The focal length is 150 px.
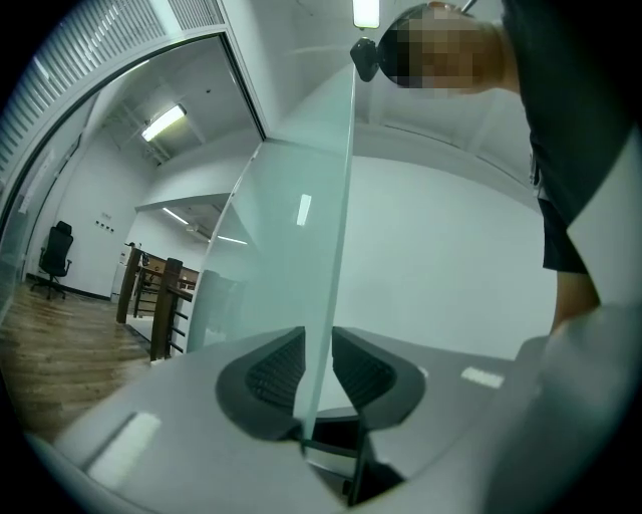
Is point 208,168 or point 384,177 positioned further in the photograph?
point 208,168

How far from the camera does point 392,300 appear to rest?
2.307 feet

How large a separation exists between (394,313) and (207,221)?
13.203ft

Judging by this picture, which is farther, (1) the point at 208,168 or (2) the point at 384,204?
(1) the point at 208,168

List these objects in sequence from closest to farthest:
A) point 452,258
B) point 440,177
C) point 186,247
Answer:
point 452,258 → point 440,177 → point 186,247

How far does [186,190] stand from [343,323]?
221.2 centimetres

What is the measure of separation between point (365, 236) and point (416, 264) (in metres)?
0.323

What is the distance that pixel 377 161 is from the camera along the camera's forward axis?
102.8 cm

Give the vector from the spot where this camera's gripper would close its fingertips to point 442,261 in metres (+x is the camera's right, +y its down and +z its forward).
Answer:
(0.684, -0.014, 0.608)

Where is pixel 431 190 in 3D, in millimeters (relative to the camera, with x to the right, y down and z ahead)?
(781, -452, 873)

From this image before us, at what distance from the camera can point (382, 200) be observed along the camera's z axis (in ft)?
2.943

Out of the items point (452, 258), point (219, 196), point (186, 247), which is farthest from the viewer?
point (186, 247)

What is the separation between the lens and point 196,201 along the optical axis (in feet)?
4.566

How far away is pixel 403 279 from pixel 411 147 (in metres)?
1.262

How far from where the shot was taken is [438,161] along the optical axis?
1005 millimetres

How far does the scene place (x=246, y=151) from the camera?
143.5cm

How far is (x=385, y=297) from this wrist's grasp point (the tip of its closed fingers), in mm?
705

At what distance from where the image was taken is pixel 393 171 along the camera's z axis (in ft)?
3.179

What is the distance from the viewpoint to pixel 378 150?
1128 mm

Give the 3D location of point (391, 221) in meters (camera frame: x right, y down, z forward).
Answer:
(0.425, -0.198, 0.840)

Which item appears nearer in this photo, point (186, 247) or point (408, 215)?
point (408, 215)

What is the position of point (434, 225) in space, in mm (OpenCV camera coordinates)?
(703, -180, 792)

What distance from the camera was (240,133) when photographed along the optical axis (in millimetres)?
1635

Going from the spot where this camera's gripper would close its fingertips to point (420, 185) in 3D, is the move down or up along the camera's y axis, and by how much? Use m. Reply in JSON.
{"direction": "up", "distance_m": 0.543}

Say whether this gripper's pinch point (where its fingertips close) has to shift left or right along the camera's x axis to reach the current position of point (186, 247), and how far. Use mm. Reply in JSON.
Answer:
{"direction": "left", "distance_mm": 3522}

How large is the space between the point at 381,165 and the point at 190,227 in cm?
440.5

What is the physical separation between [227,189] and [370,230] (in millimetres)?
1355
